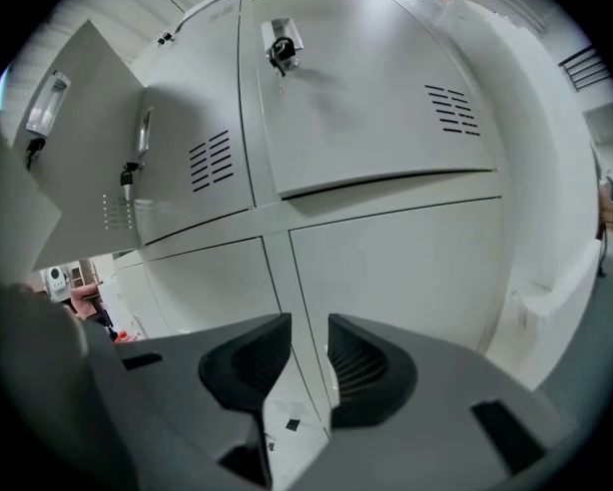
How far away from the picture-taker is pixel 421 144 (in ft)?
0.329

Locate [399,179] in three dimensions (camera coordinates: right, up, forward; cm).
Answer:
(8.4, 5.9, 11.8)

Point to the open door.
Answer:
[79,178]

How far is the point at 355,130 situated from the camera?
0.105m

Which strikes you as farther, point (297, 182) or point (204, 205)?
point (204, 205)

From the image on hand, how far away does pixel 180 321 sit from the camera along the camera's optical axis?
0.218 m

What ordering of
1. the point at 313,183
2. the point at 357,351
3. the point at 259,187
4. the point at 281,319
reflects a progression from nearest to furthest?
the point at 357,351 < the point at 281,319 < the point at 313,183 < the point at 259,187

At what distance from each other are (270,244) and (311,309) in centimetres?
8.4

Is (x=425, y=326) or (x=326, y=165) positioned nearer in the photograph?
(x=326, y=165)

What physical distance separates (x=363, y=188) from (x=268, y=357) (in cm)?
14.4

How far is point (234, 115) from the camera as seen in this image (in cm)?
13.0

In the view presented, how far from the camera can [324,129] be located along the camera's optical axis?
0.108m

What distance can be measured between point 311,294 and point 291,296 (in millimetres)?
22

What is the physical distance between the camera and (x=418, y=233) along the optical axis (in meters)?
0.125

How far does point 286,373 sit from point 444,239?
0.276m

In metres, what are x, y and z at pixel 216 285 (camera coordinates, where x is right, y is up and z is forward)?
(-0.118, -0.053, 0.180)

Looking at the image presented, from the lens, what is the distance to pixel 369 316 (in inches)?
5.99

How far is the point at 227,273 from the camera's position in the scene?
0.563 feet
